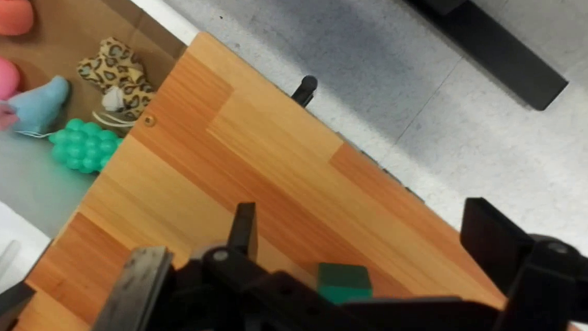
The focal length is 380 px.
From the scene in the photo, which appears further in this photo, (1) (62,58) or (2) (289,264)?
(1) (62,58)

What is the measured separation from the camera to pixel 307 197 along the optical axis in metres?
0.231

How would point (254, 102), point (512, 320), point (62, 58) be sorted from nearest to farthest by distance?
point (512, 320)
point (254, 102)
point (62, 58)

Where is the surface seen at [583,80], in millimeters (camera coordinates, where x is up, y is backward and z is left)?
(169, -748, -572)

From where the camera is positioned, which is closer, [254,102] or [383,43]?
[254,102]

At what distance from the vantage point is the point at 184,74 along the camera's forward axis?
22.6 centimetres

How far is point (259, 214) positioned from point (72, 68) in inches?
8.25

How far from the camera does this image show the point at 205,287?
0.361 ft

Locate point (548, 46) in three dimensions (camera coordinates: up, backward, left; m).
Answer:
(0.234, -0.748, -0.502)

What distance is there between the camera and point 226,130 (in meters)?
0.228

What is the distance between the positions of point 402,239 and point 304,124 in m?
0.092

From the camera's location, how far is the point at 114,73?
0.292 metres

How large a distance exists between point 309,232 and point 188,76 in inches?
4.64

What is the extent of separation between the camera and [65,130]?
303mm

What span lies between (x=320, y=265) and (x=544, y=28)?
2.538 ft

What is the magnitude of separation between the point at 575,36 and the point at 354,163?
771mm

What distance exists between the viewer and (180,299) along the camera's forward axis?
0.356ft

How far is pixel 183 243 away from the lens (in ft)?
0.789

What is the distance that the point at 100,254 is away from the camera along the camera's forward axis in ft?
0.804

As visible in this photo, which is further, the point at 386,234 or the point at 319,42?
the point at 319,42

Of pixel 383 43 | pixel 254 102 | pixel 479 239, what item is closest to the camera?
pixel 479 239

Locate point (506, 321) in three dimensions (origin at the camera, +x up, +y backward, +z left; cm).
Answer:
(-3.2, -7.6, -4.3)

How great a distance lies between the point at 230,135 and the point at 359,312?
0.526ft
